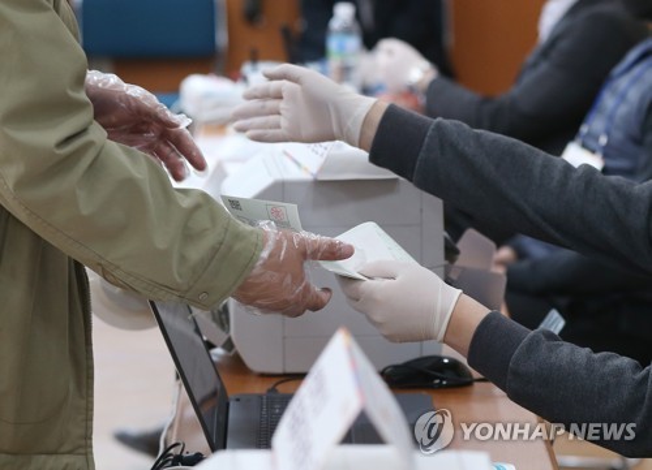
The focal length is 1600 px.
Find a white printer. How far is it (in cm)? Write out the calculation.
Pixel: (329, 215)
Endpoints: (308, 369), (344, 145)
Size in the image = sqrt((344 - 308)^2 + (369 - 145)^2) = 227 px
True size ≈ 29.3 cm
Depth = focal length * true size / size in the image = 1600 * 29.3 / 227 = 206.5 cm
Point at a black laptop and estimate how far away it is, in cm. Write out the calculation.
Pixel: (241, 408)
Endpoints: (174, 361), (380, 442)
Size in the image = sqrt((380 - 174)^2 + (442 - 361)^2) = 221 px
True size ≈ 26.1 cm
Depth = focal length * true size / size in the image = 1600 * 26.1 / 221 = 189.0 cm
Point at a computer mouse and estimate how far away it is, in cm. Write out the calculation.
Pixel: (428, 373)
Endpoints: (381, 374), (470, 371)
Size in the image = sqrt((470 - 381)^2 + (374 - 371)^2) = 89 px
True size ≈ 11.3 cm
Depth = focal length * true size / size in the image = 1600 * 11.3 / 89 = 203.1 cm
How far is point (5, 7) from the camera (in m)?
1.571
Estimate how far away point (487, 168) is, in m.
2.038
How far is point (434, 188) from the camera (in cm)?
202.5
